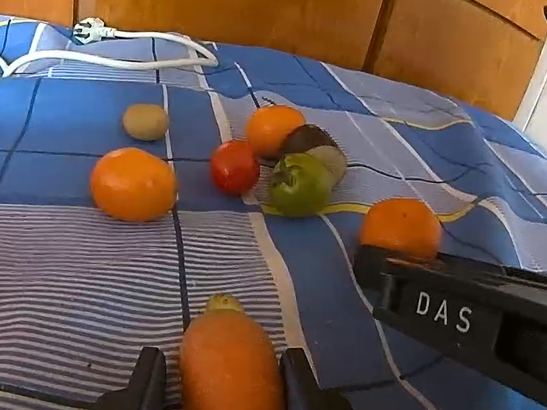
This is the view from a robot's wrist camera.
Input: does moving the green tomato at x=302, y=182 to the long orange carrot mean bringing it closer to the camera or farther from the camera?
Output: closer
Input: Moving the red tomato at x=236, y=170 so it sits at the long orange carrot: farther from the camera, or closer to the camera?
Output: closer
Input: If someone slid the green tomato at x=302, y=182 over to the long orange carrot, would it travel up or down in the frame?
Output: down
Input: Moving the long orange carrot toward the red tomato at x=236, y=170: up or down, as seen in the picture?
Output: up
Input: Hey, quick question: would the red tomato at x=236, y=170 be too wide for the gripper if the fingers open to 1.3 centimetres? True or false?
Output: true
